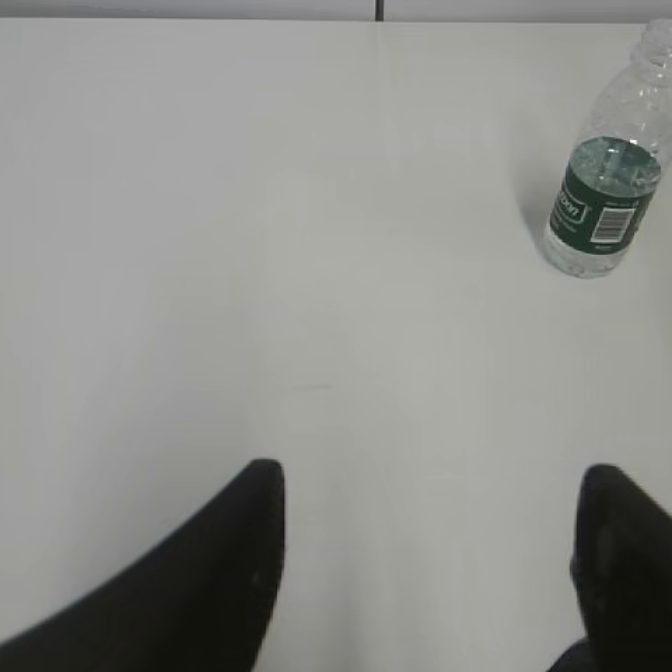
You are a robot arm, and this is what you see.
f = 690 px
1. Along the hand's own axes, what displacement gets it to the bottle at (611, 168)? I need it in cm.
My fingers reach the bottle at (611, 168) once I move 10.1 centimetres right, 0.9 centimetres up and 29.5 centimetres forward.
